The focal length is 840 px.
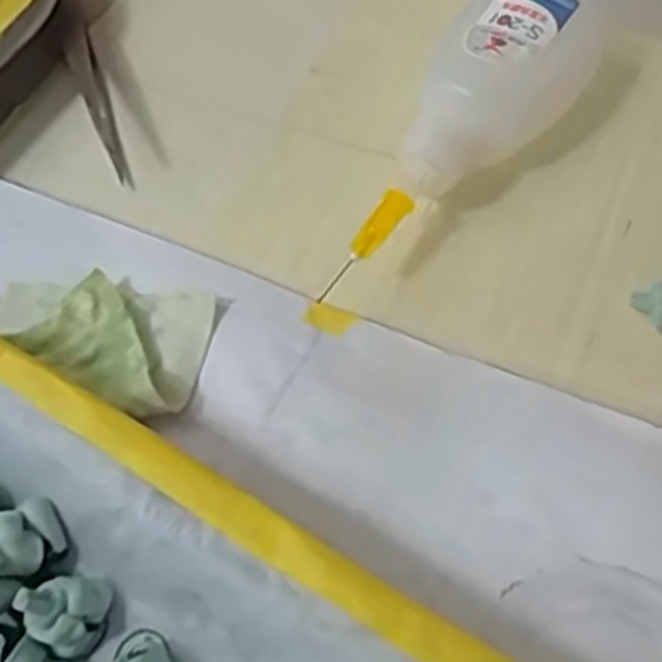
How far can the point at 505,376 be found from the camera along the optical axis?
6.50 inches

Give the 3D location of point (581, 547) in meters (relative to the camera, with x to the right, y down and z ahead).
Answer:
(0.045, 0.038, 0.144)

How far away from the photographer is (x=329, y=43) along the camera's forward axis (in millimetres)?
232

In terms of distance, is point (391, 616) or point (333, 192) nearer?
point (391, 616)

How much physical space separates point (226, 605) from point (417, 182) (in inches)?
3.69

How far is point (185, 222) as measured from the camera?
0.202 meters

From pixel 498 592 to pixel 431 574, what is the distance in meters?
0.012

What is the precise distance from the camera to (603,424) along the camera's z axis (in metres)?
0.156

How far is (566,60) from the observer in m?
0.193

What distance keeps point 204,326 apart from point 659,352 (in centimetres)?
9.4

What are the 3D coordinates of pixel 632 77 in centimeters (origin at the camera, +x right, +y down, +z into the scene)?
(8.0, -6.7, 21.2)

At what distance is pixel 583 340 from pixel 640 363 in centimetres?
1.3

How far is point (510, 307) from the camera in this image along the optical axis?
17.7 cm

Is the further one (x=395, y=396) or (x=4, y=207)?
(x=4, y=207)

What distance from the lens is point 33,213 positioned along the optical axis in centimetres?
20.0

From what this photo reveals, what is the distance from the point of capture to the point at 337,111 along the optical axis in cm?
21.7

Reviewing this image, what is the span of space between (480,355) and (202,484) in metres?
0.064

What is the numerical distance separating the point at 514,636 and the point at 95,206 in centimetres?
13.4

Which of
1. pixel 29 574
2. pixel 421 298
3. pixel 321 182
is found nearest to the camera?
pixel 29 574

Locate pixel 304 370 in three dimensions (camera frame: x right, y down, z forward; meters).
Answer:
(-0.004, 0.008, 0.172)

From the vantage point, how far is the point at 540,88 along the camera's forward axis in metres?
0.190

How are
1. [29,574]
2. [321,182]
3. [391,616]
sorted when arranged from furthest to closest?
[321,182] > [29,574] > [391,616]

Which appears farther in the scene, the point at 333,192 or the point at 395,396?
the point at 333,192
